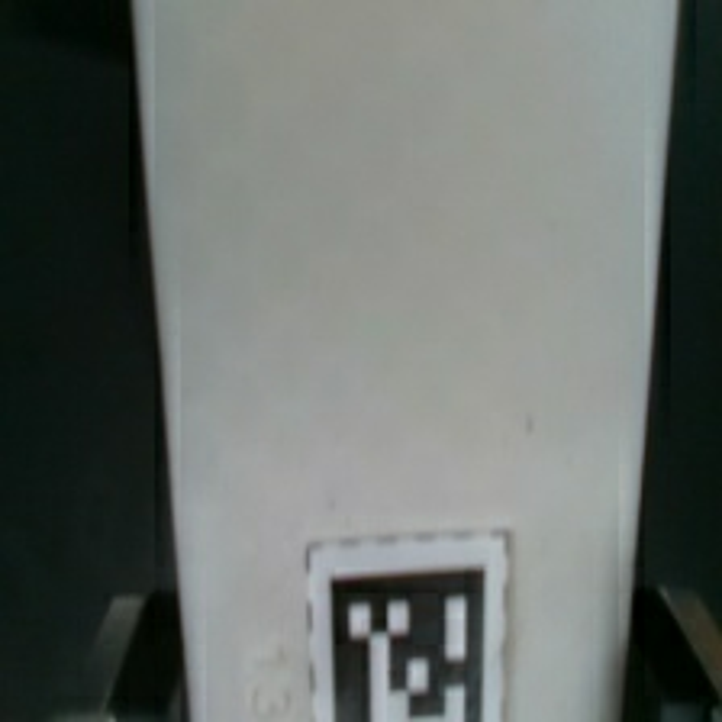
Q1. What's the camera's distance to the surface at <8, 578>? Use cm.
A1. Maybe 22 centimeters.

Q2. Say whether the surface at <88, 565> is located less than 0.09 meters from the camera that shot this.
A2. No.

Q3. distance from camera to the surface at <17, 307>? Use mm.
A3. Roughly 203 millimeters from the viewpoint.

